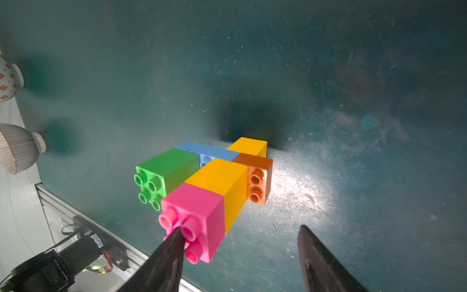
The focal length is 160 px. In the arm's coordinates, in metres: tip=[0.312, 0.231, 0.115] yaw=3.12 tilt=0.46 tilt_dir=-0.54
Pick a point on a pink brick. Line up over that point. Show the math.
Pink brick: at (200, 209)
Going straight down, the gripper lands at: (255, 202)
Gap right in the image ≈ -0.014 m
Gap up in the image ≈ 0.022 m (measured parallel to the ground, though from here the point appears below the landing spot)
Image right, in the arm's axes = (cos(yaw), sin(yaw)) = (cos(3.12), sin(3.12)) = (-1.000, 0.022)
Image up, in the arm's axes = (-sin(yaw), cos(yaw)) = (-0.022, -1.000)
Move = gap right * image right + gap up * image up = -0.014 * (-1.000, 0.022) + 0.022 * (-0.022, -1.000) = (0.014, -0.022) m
Goal = tip + move = (0.312, 0.231) + (0.014, -0.022) = (0.326, 0.209) m
Distance to move = sqrt(0.014^2 + (-0.022)^2) = 0.026 m
Lined up before moving (within 0.02 m)? 0.026 >= 0.02, so no
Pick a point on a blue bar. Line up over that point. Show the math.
Blue bar: at (207, 149)
Going straight down, the gripper lands at: (255, 202)
Gap right in the image ≈ -0.051 m
Gap up in the image ≈ 0.032 m
Image right, in the arm's axes = (cos(yaw), sin(yaw)) = (cos(3.12), sin(3.12)) = (-1.000, 0.022)
Image up, in the arm's axes = (-sin(yaw), cos(yaw)) = (-0.022, -1.000)
Move = gap right * image right + gap up * image up = -0.051 * (-1.000, 0.022) + 0.032 * (-0.022, -1.000) = (0.050, -0.033) m
Goal = tip + move = (0.312, 0.231) + (0.050, -0.033) = (0.362, 0.198) m
Distance to move = sqrt(0.050^2 + (-0.033)^2) = 0.060 m
Lined up before moving (within 0.02 m)? 0.060 >= 0.02, so no
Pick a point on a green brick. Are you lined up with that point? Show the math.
Green brick: at (172, 164)
Going straight down, the gripper lands at: (255, 202)
Gap right in the image ≈ -0.062 m
Gap up in the image ≈ 0.027 m
Image right, in the arm's axes = (cos(yaw), sin(yaw)) = (cos(3.12), sin(3.12)) = (-1.000, 0.022)
Image up, in the arm's axes = (-sin(yaw), cos(yaw)) = (-0.022, -1.000)
Move = gap right * image right + gap up * image up = -0.062 * (-1.000, 0.022) + 0.027 * (-0.022, -1.000) = (0.061, -0.028) m
Goal = tip + move = (0.312, 0.231) + (0.061, -0.028) = (0.373, 0.203) m
Distance to move = sqrt(0.061^2 + (-0.028)^2) = 0.067 m
Lined up (within 0.02 m)? 0.067 >= 0.02, so no
